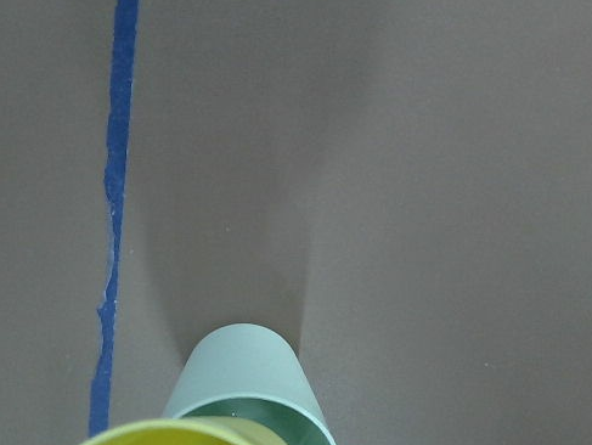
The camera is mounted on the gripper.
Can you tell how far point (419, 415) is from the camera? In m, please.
It's 0.306 meters away.
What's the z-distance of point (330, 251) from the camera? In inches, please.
That's 10.9 inches.
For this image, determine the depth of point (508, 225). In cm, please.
The camera is 28.3 centimeters from point (508, 225).
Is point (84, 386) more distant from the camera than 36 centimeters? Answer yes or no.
no
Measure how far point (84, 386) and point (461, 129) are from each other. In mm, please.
The distance is about 228 millimeters.
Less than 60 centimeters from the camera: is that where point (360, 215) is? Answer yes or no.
yes
